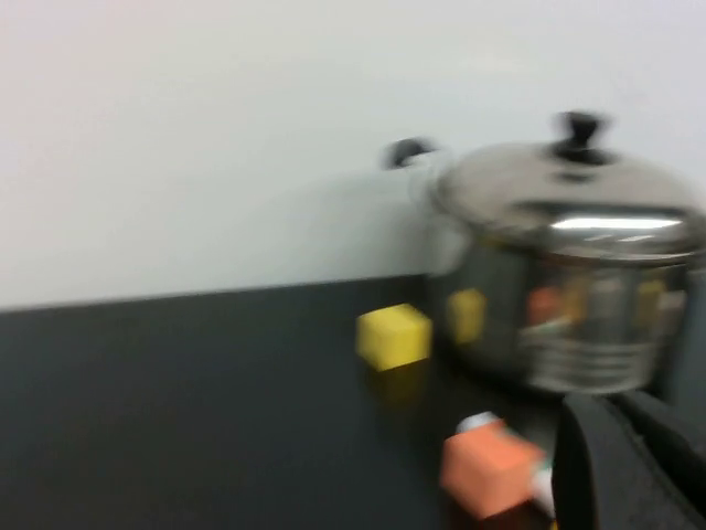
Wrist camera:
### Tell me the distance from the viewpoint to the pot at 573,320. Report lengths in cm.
Maybe 49.0 cm.

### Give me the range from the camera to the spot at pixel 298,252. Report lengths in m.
It's roughly 0.707 m from the lens.

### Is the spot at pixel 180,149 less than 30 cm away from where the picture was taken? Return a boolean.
false

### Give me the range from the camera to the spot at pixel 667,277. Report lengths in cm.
It's 48.2 cm away.

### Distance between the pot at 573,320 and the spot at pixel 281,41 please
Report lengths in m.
I get 0.356 m.

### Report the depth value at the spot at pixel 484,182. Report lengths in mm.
It's 531 mm away.

